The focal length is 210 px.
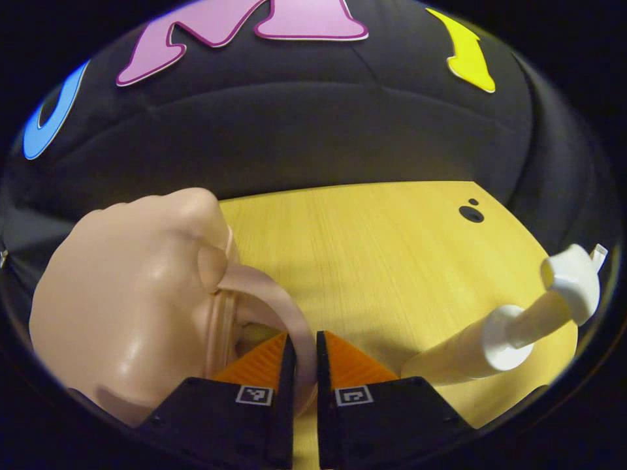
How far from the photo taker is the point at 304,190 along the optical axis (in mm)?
437

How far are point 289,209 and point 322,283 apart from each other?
0.602ft

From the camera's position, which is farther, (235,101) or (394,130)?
(394,130)

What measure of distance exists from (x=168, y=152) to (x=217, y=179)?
0.386ft

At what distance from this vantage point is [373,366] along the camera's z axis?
86 millimetres

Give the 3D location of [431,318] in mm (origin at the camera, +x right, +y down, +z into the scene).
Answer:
(140, 112, 204)

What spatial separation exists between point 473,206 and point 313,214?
34.9 cm

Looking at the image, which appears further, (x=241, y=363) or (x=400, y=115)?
(x=400, y=115)

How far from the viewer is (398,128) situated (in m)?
0.306

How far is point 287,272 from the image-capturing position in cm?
28.4

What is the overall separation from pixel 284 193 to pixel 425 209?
28.7 cm

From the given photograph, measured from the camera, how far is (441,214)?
1.136 feet

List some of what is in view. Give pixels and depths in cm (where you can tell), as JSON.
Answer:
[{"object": "pale pink rounded suitcase", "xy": [130, 307]}, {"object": "wooden table", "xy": [372, 241], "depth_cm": 31.5}, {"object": "white pump bottle", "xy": [503, 329]}]

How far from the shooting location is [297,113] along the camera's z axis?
26.9 centimetres

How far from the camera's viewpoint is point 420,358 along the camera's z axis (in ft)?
0.435

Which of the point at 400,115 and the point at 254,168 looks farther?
the point at 254,168

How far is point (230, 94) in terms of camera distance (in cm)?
21.7

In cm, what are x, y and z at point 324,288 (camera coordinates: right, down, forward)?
(1.4, 7.6, 26.1)
